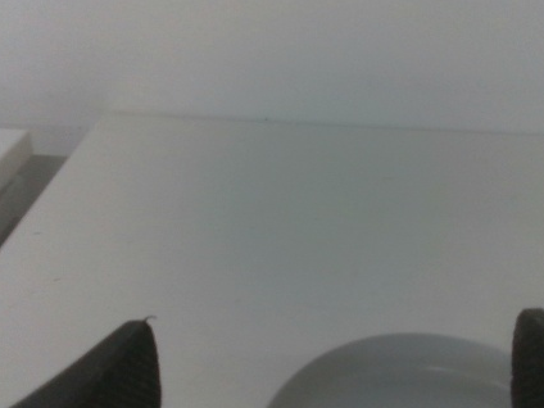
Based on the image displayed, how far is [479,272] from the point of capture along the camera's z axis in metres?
0.412

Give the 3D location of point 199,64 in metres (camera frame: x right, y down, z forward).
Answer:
(-0.075, -0.144, 0.611)

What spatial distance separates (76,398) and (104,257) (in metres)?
0.346

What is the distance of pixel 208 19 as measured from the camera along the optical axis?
586 mm

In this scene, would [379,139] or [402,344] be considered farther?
[379,139]

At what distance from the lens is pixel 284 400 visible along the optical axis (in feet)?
0.992

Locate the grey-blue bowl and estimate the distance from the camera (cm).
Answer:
(394,388), 31.9 cm

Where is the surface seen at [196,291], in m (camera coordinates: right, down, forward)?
(-0.050, 0.058, 0.391)

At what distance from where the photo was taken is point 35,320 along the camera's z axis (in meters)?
0.368

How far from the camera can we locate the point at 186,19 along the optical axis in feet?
1.930

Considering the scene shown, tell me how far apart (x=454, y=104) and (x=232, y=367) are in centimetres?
40.8

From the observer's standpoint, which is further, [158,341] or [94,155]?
[94,155]

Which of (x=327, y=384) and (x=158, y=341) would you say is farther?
(x=158, y=341)

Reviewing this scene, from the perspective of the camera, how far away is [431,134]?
2.048ft

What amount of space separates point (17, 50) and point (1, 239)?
0.239 m

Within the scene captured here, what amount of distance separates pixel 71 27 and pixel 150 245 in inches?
11.38

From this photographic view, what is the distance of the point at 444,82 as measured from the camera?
0.602 meters

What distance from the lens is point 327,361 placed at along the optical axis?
12.67 inches
